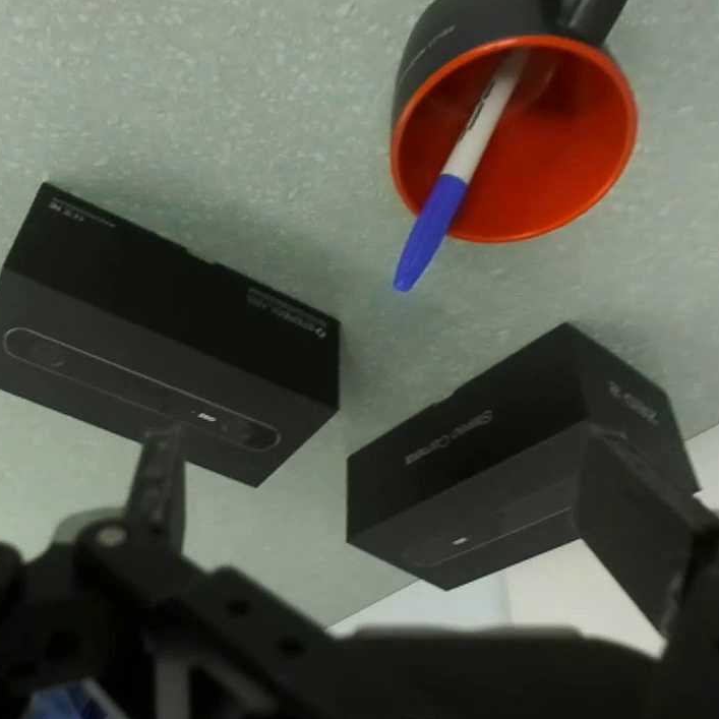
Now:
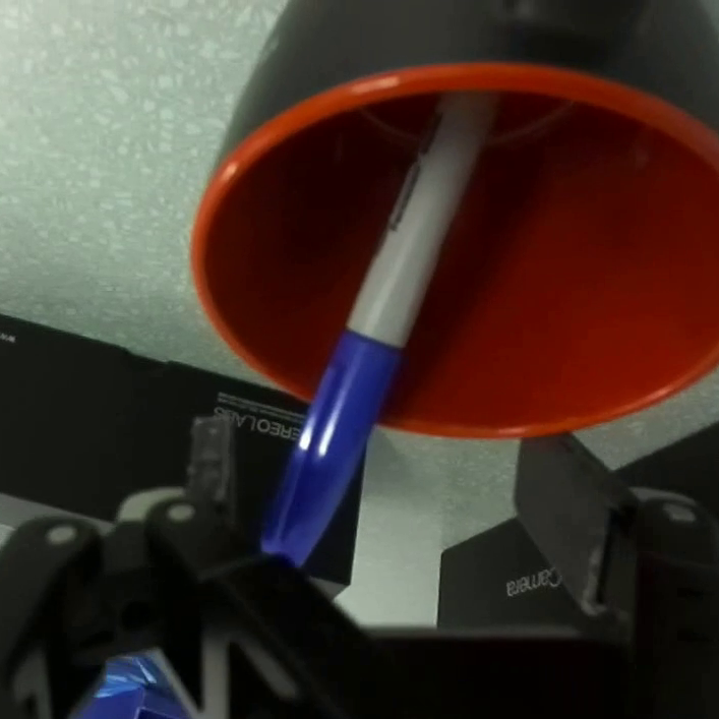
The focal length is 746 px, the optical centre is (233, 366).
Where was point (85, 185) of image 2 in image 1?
[225, 113]
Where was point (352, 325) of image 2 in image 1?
[445, 172]
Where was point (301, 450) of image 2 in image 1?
[419, 227]
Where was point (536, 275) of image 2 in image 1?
[513, 174]
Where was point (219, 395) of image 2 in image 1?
[249, 289]
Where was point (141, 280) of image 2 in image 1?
[228, 190]
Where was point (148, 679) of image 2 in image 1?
out of view
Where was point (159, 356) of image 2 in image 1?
[208, 257]
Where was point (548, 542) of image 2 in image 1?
on the gripper
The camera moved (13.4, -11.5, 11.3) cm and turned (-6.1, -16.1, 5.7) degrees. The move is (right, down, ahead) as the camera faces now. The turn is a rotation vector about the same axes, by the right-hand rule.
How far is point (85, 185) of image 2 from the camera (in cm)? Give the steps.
In image 1: (225, 113)
Lens distortion: small
Corrected for the turn = (225, 113) rotated by (6.1, 16.1, -5.7) degrees = (412, 1)
Parallax in x = 412 - 85 = 327 px
Pixels from centre = 412 - 233 = 179 px
Depth = (focal length × move right - pixels from centre × move ahead) / parallax = (746 × 13.4 - 179 × 11.3) / 327 = (9996.4 - 2022.7) / 327 = 7973.7 / 327 = 24.4 cm
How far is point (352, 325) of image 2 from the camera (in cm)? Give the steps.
In image 1: (445, 172)
Lens distortion: small
Corrected for the turn = (445, 172) rotated by (6.1, 16.1, -5.7) degrees = (683, 16)
Parallax in x = 683 - 352 = 331 px
Pixels from centre = 683 - 233 = 450 px
Depth = (focal length × move right - pixels from centre × move ahead) / parallax = (746 × 13.4 - 450 × 11.3) / 331 = (9996.4 - 5085) / 331 = 4911.4 / 331 = 14.8 cm
